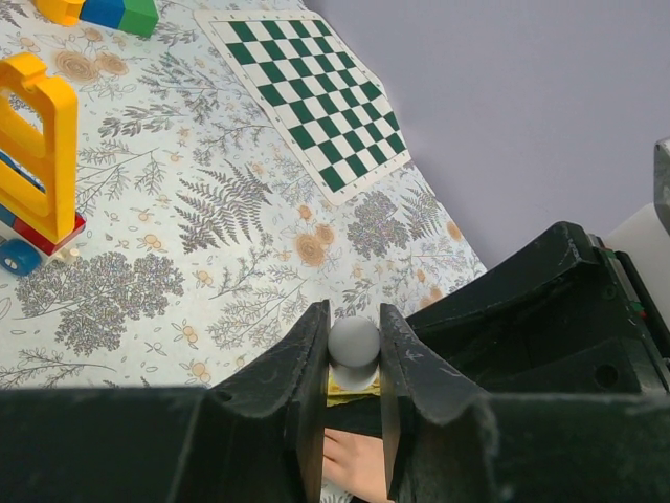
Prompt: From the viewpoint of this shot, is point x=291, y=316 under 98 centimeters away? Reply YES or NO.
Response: YES

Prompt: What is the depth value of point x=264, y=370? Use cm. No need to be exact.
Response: ~9 centimeters

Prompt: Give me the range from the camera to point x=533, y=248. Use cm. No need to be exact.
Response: ~17 centimeters

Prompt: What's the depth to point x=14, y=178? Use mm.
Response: ~322 millimeters

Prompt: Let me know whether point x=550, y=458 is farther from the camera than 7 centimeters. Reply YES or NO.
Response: NO

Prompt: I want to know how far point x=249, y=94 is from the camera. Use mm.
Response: ~631 millimeters

